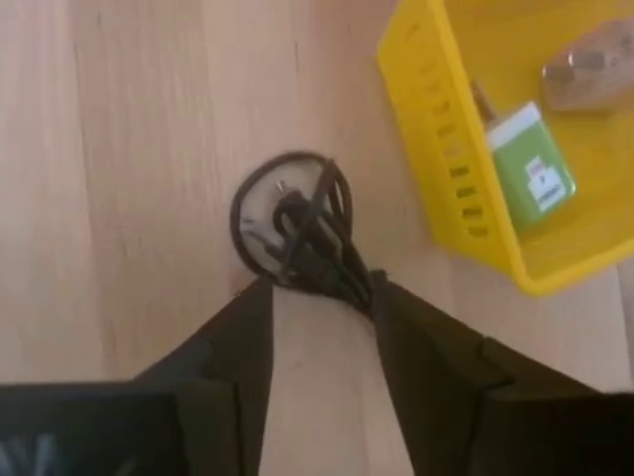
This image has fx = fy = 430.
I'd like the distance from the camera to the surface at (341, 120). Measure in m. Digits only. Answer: 0.181
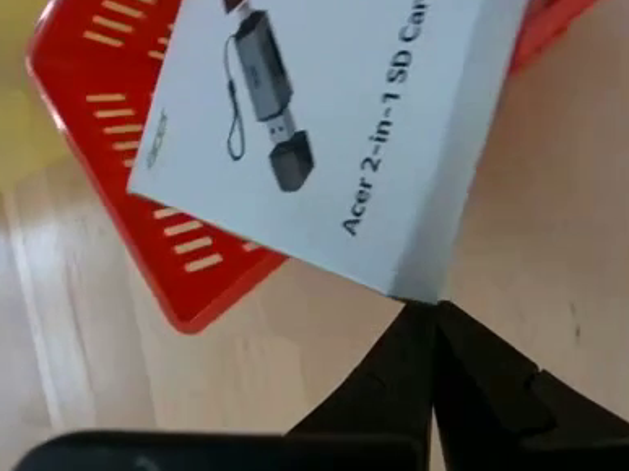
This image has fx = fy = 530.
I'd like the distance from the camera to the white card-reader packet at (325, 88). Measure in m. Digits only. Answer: 0.117
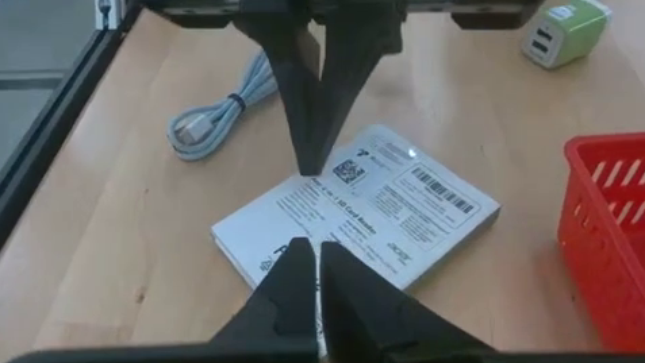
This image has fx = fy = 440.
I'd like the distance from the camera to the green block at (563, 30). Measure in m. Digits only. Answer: 0.289
